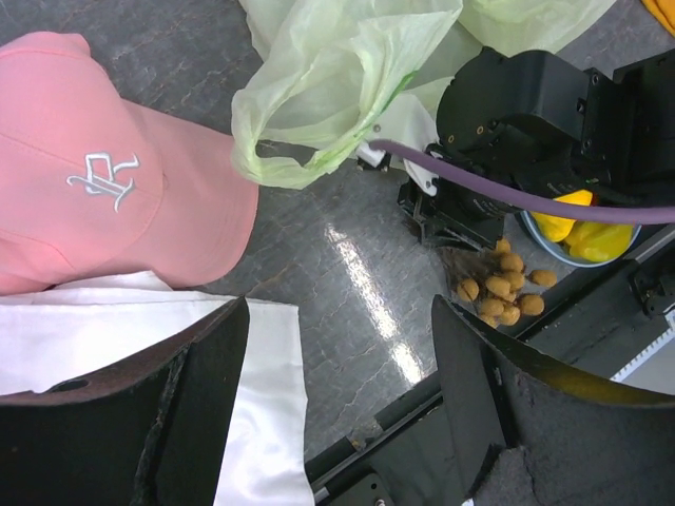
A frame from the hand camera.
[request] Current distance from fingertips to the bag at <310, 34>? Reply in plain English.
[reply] 20.3 cm away.
